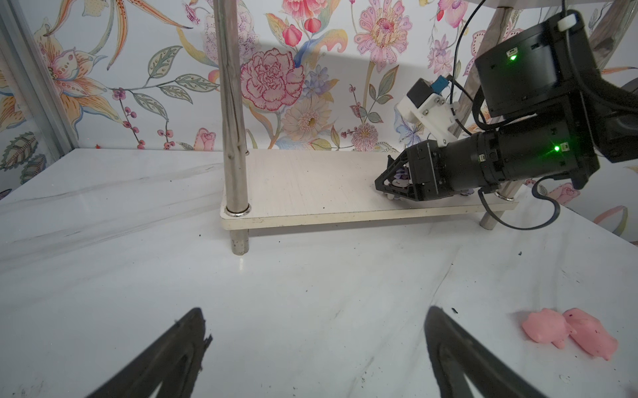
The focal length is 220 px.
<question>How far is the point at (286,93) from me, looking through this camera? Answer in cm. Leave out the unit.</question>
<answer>57.5</answer>
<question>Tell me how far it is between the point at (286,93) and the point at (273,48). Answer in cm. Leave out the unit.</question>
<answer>9.5</answer>
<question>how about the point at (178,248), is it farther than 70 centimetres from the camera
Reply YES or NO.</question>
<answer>NO</answer>
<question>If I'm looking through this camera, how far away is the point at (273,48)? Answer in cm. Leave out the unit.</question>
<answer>52.1</answer>
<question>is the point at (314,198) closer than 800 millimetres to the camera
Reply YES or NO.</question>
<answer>YES</answer>
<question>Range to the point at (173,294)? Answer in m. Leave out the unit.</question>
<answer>0.249</answer>
